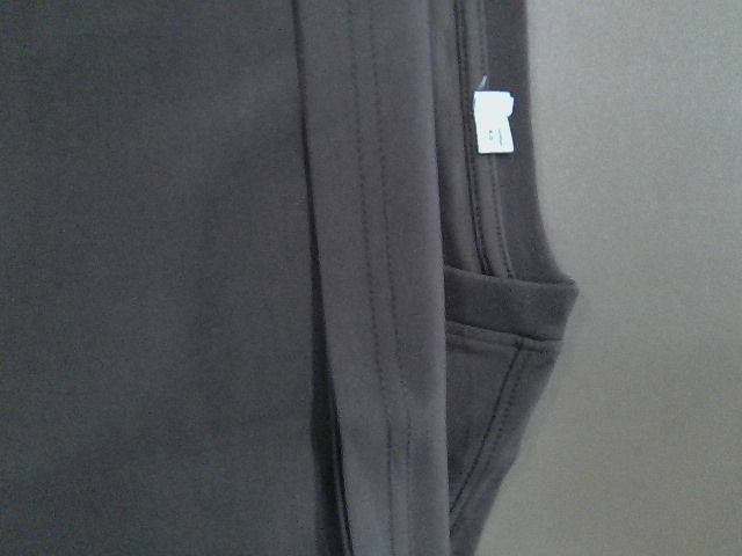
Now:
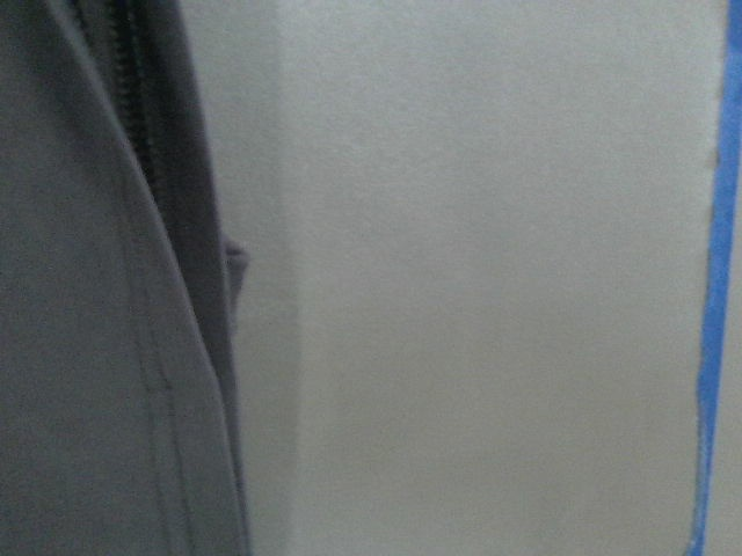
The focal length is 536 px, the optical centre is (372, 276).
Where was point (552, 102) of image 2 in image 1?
out of view
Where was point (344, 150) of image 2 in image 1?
[645, 203]
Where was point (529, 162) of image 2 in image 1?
out of view
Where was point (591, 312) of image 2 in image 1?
out of view
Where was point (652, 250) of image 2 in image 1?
out of view
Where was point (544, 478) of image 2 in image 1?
out of view
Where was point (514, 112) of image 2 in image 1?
out of view
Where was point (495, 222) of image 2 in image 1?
out of view
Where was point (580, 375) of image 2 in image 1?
out of view
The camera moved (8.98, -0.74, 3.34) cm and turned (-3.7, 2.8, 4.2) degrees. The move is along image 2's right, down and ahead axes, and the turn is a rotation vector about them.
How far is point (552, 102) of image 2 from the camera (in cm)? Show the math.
Match in image 1: out of view, so can't triangulate
Depth ≈ 16.7 cm
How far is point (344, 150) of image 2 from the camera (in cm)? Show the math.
Match in image 1: (645, 203)
Lens distortion: small
Corrected for the turn = (645, 203) rotated by (3.7, -2.8, -4.2) degrees = (609, 151)
Disparity in x = 609 − 344 = 265 px
Pixels from centre = 609 − 372 = 237 px
Depth = (focal length × move right − pixels from centre × move ahead) / disparity = (536 × 8.98 − 237 × 3.34) / 265 = (4813.28 − 791.58) / 265 = 4021.7 / 265 = 15.2 cm
